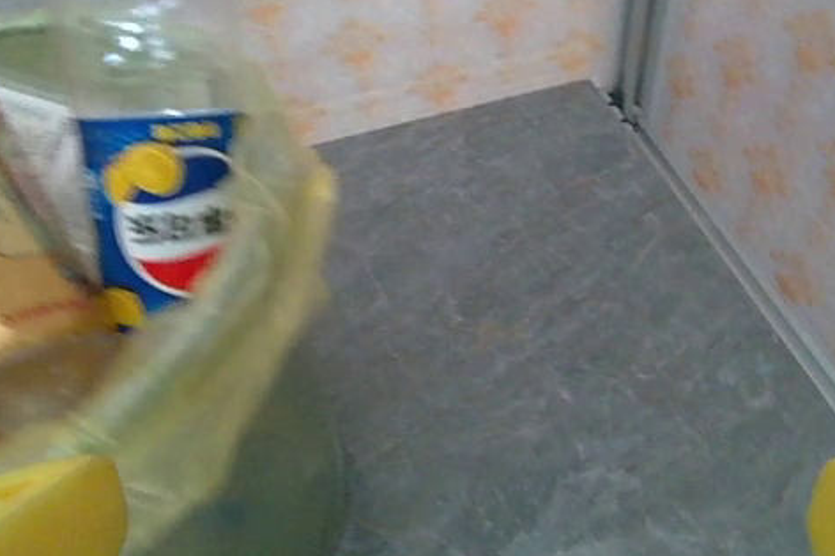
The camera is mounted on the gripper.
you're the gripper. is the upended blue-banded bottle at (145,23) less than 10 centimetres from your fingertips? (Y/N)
N
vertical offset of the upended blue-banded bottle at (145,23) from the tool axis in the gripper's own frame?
up: 3.2 centimetres
